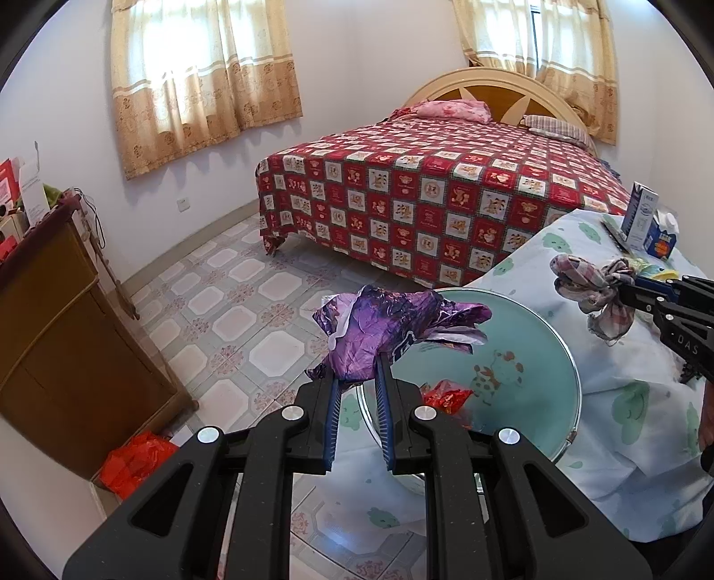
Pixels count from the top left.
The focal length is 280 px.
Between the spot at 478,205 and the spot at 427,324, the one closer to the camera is the spot at 427,324.
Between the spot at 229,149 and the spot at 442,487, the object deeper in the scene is the spot at 229,149.
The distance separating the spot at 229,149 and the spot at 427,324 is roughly two hundred twelve centimetres.
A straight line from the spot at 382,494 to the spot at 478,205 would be seventy-three centimetres long.
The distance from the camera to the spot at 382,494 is thirty-two centimetres.
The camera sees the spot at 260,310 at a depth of one hundred twenty centimetres.
